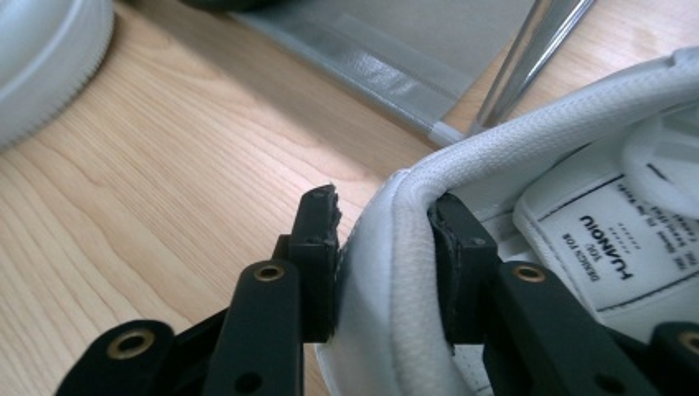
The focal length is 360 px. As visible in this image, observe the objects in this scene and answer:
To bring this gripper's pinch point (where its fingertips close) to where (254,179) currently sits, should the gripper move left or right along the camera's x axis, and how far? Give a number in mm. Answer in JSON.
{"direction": "left", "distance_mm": 61}

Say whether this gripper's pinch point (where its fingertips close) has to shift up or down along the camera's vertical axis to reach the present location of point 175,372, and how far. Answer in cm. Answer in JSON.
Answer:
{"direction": "down", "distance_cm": 2.3}

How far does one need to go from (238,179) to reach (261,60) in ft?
0.277

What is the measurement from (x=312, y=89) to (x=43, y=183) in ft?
0.545

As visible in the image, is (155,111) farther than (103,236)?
Yes

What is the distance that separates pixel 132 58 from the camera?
24.0 cm

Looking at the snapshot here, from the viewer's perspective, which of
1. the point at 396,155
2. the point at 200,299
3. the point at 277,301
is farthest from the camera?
the point at 396,155

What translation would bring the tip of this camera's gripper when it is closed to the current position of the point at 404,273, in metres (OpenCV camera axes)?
(0.003, 0.010, -0.034)

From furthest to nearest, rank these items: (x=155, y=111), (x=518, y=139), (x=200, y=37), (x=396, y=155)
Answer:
(x=200, y=37) → (x=155, y=111) → (x=396, y=155) → (x=518, y=139)

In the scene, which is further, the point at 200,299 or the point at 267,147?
the point at 267,147

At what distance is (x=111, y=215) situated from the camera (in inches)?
7.71

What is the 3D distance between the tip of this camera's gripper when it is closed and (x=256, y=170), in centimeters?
10.8

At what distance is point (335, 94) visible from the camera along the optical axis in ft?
0.708

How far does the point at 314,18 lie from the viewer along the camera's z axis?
0.232m

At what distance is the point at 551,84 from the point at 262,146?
17.2 cm

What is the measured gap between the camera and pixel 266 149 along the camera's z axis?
0.205m

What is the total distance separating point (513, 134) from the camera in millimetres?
102

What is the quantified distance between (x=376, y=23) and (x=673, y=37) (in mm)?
179

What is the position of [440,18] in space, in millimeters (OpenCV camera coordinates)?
(59, -114, 227)

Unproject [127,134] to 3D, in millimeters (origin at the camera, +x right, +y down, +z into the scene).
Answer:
(-134, -38, 216)

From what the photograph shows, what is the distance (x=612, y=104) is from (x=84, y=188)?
24.7 cm

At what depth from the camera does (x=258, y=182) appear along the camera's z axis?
19.7 cm

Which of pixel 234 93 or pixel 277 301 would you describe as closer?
pixel 277 301

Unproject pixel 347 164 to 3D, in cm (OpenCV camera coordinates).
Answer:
(-0.1, -1.8, 19.7)

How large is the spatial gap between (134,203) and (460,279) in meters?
0.188

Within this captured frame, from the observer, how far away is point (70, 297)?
180mm

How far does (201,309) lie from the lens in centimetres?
17.3
